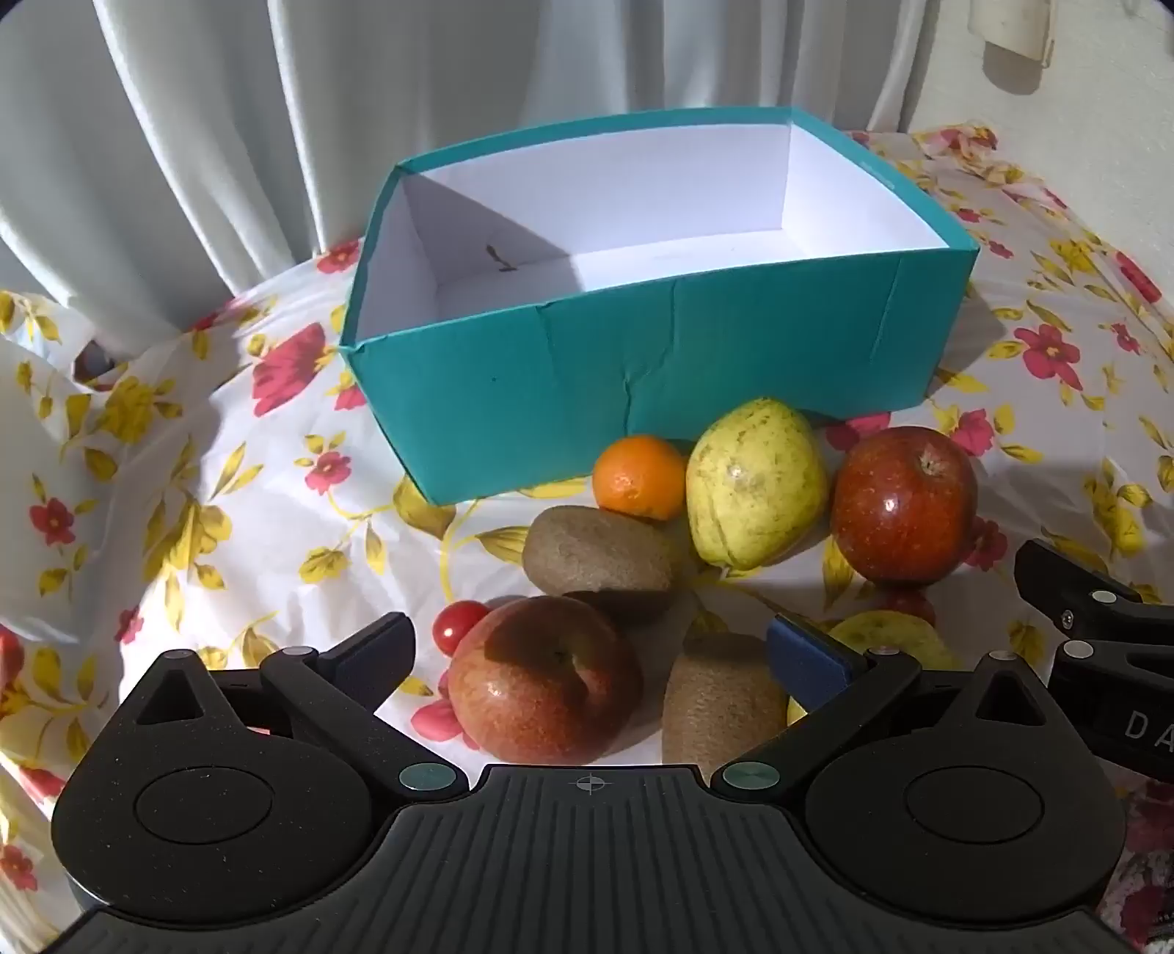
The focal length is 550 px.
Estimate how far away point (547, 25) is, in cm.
35.1
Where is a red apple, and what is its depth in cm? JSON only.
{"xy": [905, 505], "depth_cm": 19.0}
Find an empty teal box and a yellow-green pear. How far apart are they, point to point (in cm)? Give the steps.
Empty teal box: at (661, 353), depth ~ 21.4 cm
Yellow-green pear: at (756, 492), depth ~ 20.3 cm
Gap across the image ~ 6.6 cm
Depth gap = 21.4 - 20.3 = 1.1 cm
Straight-line distance = sqrt(gap across the image**2 + depth gap**2) = sqrt(6.6**2 + 1.1**2) = 6.7 cm
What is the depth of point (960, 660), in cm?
19.4
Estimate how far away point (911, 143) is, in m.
0.489
